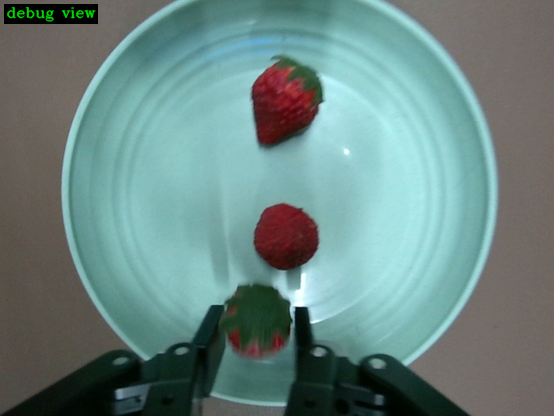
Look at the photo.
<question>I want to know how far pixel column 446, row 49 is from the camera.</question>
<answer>around 16.5 centimeters</answer>
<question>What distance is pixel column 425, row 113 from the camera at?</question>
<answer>around 16.0 centimeters</answer>
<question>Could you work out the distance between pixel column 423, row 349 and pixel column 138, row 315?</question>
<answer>around 14.6 centimeters</answer>
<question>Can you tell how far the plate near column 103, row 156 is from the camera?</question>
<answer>around 16.1 centimeters</answer>
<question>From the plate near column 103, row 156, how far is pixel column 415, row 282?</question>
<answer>around 16.9 centimeters</answer>
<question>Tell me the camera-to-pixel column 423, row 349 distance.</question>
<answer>around 16.4 centimeters</answer>
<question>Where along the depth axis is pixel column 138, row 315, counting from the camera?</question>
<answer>around 17.3 centimeters</answer>
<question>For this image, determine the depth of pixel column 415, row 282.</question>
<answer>around 17.3 centimeters</answer>
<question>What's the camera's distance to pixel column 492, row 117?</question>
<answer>around 17.0 centimeters</answer>
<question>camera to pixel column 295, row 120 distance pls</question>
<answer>around 15.0 centimeters</answer>
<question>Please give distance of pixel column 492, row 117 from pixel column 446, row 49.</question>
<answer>around 4.2 centimeters</answer>
